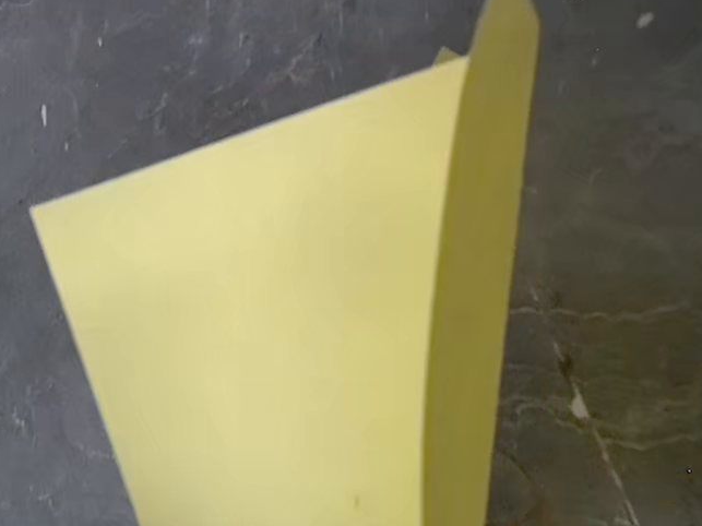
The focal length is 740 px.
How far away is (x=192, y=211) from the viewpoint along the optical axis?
11.4 centimetres

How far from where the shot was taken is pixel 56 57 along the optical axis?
1.183 ft

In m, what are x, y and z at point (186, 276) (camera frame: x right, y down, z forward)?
(-0.024, 0.002, 0.115)

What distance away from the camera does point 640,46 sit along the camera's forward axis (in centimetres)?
12.8

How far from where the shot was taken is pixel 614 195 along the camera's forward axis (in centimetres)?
13.3

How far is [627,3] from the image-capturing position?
0.429 feet

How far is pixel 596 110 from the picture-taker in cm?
13.5

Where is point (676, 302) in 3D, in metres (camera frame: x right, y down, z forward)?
(0.058, 0.007, 0.123)

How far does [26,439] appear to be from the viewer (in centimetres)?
39.7

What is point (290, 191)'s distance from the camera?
10.8cm

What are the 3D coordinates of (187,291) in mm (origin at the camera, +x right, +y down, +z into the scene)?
(-24, 4, 115)

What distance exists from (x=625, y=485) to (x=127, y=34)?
0.250 metres

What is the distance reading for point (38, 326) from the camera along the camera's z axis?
1.253 feet
